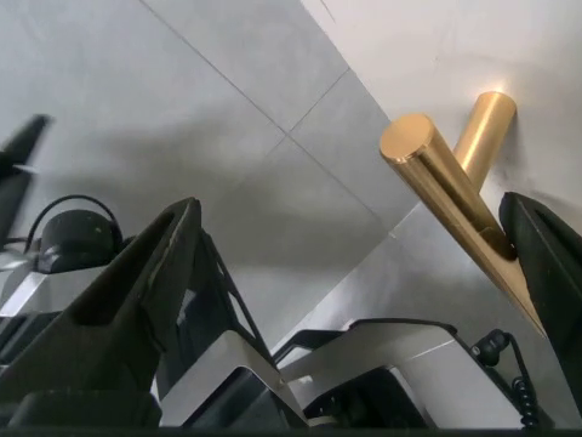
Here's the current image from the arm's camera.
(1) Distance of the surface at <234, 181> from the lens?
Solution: About 69.3 cm.
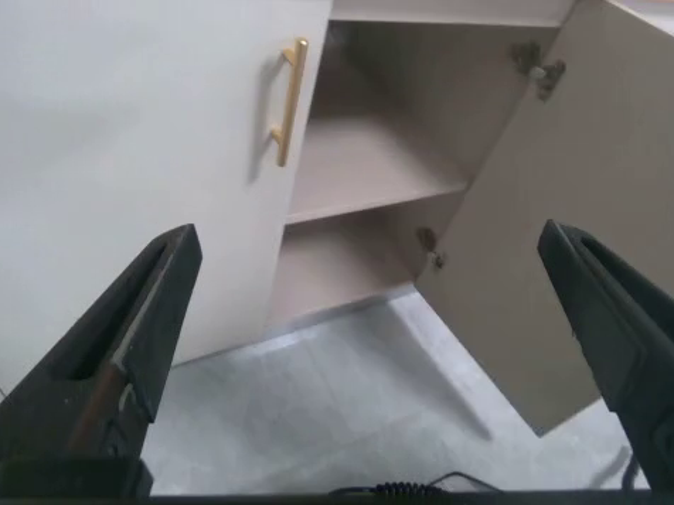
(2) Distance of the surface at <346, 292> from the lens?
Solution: About 95.9 cm.
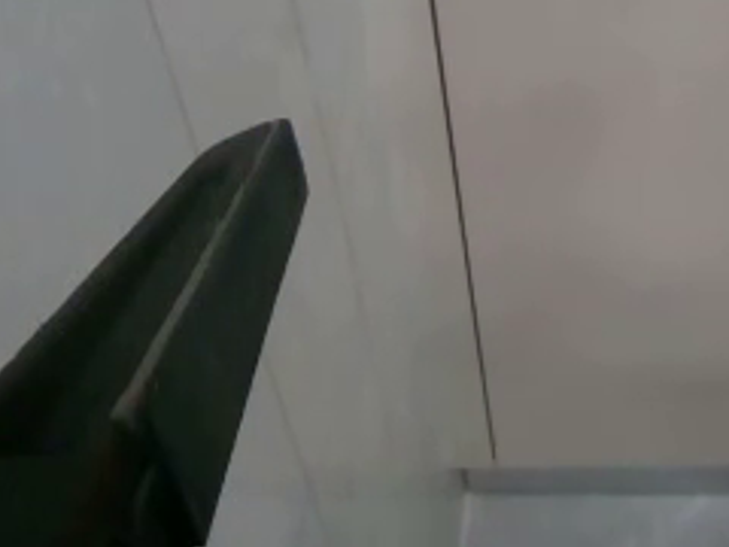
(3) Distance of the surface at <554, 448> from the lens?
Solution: About 72.4 cm.
